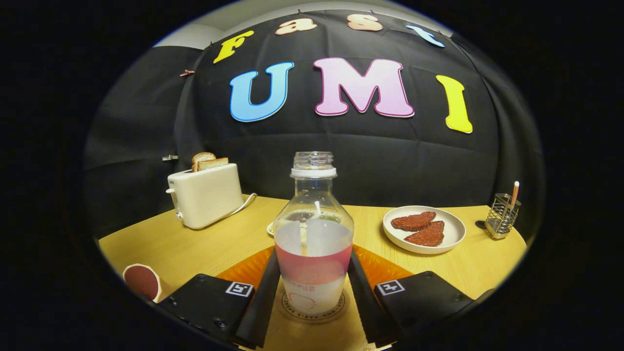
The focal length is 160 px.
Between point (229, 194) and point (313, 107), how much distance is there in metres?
0.42

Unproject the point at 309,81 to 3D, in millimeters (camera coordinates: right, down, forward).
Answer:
(-26, -420, 472)

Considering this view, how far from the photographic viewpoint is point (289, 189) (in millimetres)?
587

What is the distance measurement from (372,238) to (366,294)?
0.26 meters

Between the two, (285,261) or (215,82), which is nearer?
(285,261)

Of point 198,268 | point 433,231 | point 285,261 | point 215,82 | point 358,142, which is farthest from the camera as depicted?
point 215,82

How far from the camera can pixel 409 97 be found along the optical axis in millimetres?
407

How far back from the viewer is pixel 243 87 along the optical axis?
1.755 ft

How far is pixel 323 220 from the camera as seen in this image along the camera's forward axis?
0.10m

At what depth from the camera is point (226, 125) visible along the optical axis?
0.60 metres

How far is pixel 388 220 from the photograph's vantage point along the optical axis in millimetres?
343

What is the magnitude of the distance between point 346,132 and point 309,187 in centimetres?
44.4

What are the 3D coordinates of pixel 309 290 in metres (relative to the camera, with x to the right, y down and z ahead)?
(-0.006, 0.099, 0.098)

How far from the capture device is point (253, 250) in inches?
10.22

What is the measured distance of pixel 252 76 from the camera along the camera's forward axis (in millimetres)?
513

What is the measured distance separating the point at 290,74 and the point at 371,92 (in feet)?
1.04

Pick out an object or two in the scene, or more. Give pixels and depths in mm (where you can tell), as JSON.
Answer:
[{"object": "bottle", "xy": [313, 243], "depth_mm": 93}, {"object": "round coaster", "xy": [313, 317]}]

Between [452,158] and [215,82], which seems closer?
[452,158]
